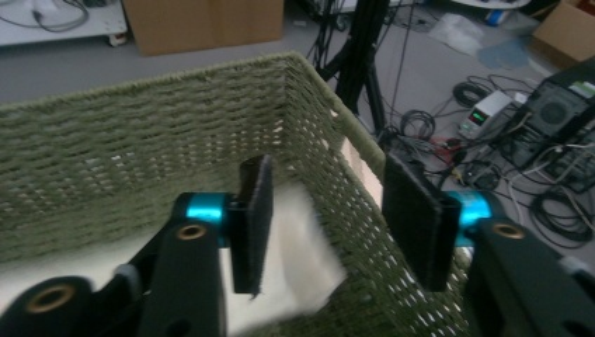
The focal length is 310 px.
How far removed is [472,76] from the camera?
170.2 cm

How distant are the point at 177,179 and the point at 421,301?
0.786ft

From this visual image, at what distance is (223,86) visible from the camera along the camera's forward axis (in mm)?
256

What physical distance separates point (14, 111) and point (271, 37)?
161.1 centimetres

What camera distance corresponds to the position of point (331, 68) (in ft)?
3.850

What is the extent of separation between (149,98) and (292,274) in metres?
0.182

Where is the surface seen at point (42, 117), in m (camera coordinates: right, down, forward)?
(-0.175, -0.036, 0.209)

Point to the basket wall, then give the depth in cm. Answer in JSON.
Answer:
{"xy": [141, 132], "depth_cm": 25.2}

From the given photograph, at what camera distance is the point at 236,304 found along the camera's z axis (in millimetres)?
240

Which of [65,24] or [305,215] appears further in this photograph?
[65,24]

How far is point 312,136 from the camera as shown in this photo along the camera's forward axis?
0.280m

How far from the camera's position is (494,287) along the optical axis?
2.38 inches

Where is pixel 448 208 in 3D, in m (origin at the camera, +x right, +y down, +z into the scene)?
(0.037, 0.010, 0.075)

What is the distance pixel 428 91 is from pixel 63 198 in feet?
5.363

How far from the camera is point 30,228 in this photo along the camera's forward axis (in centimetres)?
26.0

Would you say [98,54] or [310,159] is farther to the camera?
[98,54]

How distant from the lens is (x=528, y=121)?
1158 mm

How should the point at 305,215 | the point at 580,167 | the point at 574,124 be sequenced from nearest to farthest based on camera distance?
1. the point at 305,215
2. the point at 574,124
3. the point at 580,167
